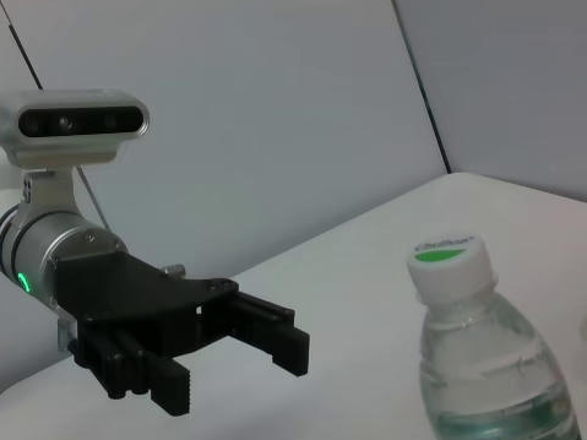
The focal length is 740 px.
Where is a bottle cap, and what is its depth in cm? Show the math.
Position in the image: (449, 267)
Endpoints: (413, 280), (488, 257)
Apparent size = √((488 − 413)² + (280 − 257)²) = 78 px
True size ≈ 3.1 cm
Depth = focal length × true size / apparent size = 740 × 3.1 / 78 = 29.4 cm
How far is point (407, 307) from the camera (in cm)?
64.5
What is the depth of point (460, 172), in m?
0.896
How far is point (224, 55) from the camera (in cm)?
83.5
